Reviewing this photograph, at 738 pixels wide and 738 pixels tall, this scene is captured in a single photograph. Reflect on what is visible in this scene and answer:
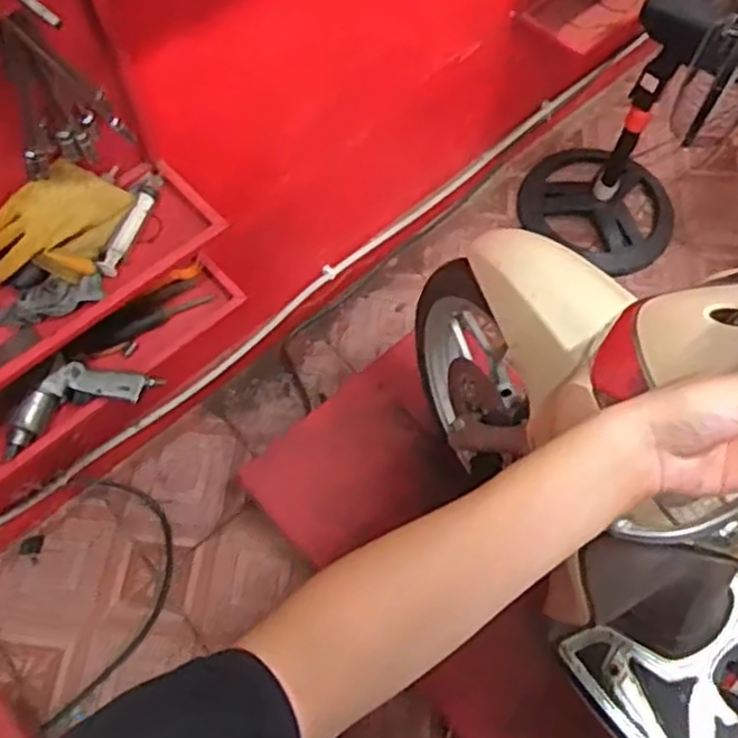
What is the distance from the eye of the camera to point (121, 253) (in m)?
1.002

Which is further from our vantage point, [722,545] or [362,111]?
[362,111]

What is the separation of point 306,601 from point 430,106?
128.2cm

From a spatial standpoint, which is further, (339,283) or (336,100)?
(339,283)

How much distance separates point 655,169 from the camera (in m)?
1.933

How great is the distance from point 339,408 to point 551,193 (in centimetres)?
78.3

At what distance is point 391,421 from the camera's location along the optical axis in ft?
4.919

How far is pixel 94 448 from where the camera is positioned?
4.842 ft

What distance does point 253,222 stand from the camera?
135.2cm

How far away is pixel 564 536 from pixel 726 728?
0.795 meters

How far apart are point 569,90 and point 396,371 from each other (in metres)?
0.929

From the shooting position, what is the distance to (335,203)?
1502mm

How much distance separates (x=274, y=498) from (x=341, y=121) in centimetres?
71.5

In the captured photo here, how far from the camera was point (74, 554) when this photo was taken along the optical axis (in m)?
1.515

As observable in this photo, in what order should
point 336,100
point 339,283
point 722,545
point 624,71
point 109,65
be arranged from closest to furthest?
point 722,545
point 109,65
point 336,100
point 339,283
point 624,71

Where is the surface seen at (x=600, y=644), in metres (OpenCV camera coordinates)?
(0.334, 0.395, 1.106)

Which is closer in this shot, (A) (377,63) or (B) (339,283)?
(A) (377,63)

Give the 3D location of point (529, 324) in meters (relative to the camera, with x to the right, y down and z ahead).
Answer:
(0.209, -0.059, 0.984)

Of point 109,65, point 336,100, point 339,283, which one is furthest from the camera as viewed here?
point 339,283

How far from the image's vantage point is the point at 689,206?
190.6cm

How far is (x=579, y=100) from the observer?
191.8 centimetres

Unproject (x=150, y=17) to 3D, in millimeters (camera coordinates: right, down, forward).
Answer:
(-262, -422, 894)

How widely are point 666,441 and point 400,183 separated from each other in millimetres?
1274
